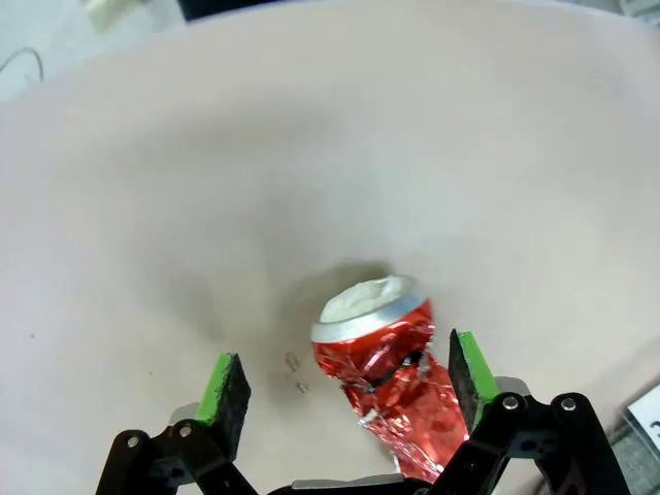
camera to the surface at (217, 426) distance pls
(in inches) 4.0
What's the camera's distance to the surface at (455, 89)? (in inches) 6.7
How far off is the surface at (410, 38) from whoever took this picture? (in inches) 6.5
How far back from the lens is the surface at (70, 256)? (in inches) 6.0
